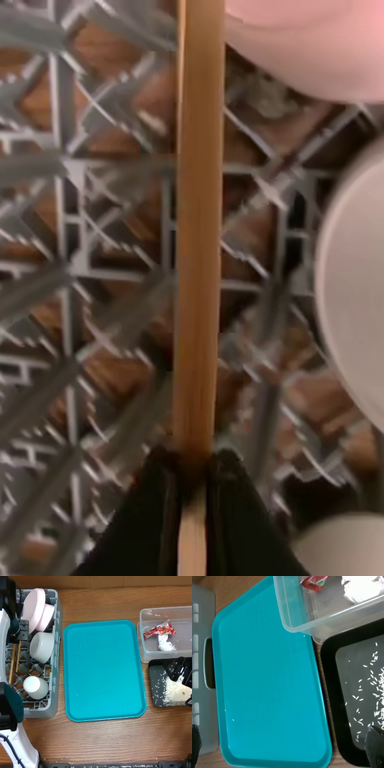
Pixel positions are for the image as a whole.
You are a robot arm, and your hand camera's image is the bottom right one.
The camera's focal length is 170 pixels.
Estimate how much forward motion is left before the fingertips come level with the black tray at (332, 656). Estimated 0.21 metres.
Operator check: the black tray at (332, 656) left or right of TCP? I'm going with right.
